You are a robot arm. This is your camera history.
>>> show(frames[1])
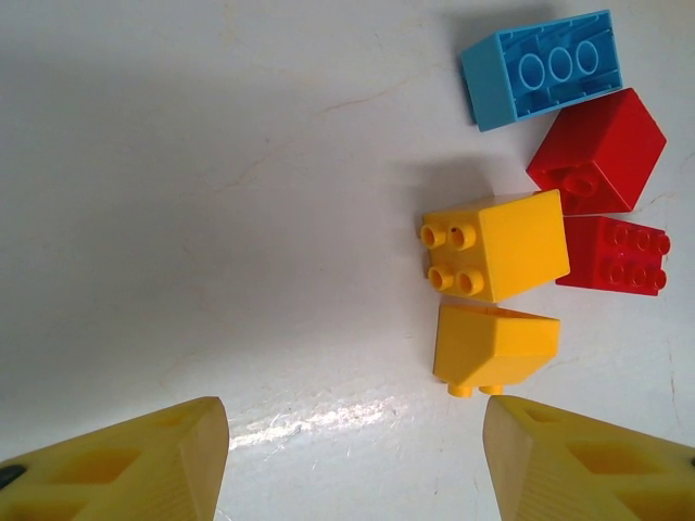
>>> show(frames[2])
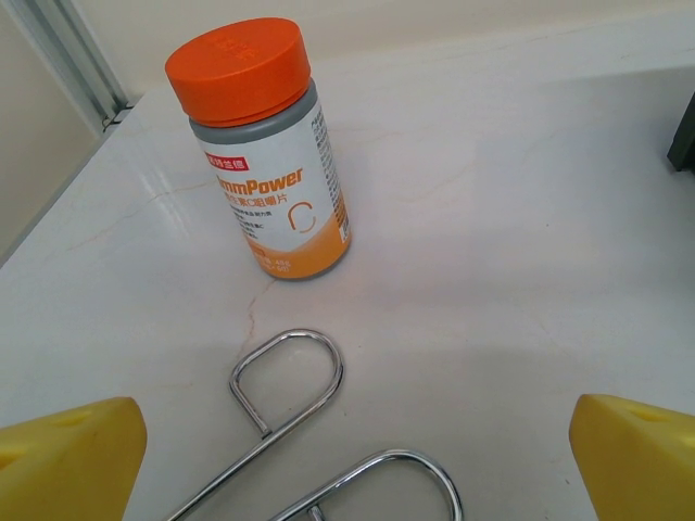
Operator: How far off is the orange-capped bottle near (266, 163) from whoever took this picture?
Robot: 165 mm.
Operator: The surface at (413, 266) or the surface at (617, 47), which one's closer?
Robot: The surface at (413, 266).
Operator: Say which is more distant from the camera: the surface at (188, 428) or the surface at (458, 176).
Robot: The surface at (458, 176).
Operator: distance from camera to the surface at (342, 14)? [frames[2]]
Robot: 388 mm.
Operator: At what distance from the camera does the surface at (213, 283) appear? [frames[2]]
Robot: 228 mm.
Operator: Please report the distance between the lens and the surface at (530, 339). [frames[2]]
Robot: 175 mm.
